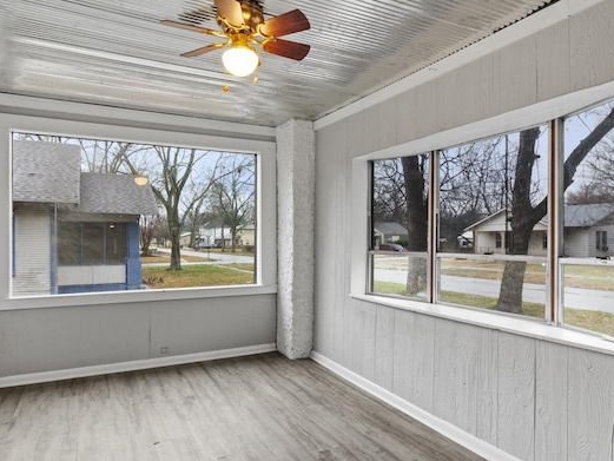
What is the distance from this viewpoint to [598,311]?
2.44m

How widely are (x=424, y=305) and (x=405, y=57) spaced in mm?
1955

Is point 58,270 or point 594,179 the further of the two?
point 58,270

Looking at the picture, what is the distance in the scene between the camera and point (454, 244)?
343 cm

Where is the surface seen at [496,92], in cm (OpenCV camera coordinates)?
(123, -89, 271)

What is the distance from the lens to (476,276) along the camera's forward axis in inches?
127

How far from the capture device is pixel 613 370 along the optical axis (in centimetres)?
212

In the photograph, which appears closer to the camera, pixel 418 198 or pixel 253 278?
pixel 418 198

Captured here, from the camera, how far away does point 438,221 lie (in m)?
3.58

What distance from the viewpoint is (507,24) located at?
256 centimetres

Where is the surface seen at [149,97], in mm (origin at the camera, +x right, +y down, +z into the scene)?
(-1517, -1279, 3935)

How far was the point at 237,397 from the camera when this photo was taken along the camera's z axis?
366 centimetres

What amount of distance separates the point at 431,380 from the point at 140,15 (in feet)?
10.5

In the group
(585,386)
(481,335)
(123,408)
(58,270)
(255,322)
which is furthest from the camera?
(255,322)

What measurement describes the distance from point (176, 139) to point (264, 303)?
216 cm

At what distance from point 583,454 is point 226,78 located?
3.48m

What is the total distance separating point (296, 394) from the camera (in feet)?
12.3

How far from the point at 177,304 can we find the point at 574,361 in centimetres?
369

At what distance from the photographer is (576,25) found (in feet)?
7.44

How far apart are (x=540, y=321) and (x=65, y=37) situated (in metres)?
3.67

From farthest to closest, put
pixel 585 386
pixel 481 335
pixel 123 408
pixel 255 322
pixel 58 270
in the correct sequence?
1. pixel 255 322
2. pixel 58 270
3. pixel 123 408
4. pixel 481 335
5. pixel 585 386

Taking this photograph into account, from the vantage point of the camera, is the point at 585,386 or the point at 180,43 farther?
the point at 180,43

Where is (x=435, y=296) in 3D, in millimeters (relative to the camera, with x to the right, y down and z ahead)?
(1088, 559, 3567)
